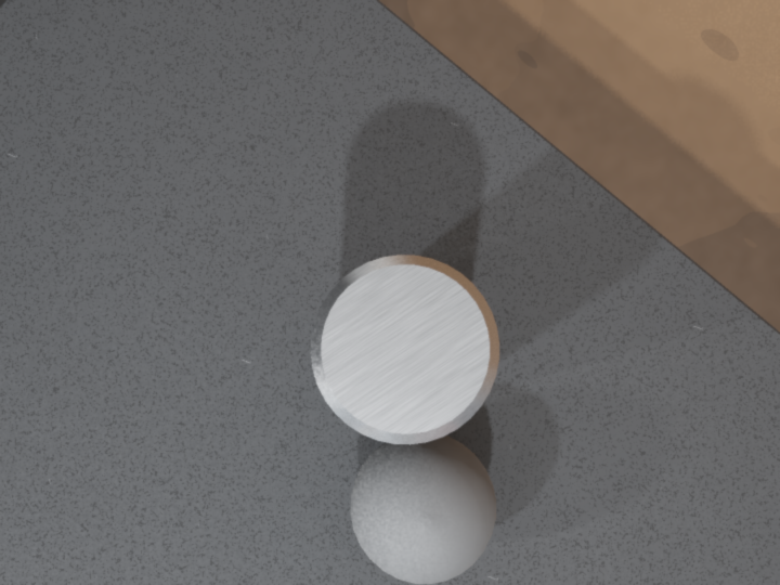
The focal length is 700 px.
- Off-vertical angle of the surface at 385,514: 56°
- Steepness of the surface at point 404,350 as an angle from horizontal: 0°
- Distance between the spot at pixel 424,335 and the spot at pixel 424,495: 3 inches
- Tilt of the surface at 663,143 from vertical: 0°
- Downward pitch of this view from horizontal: 85°
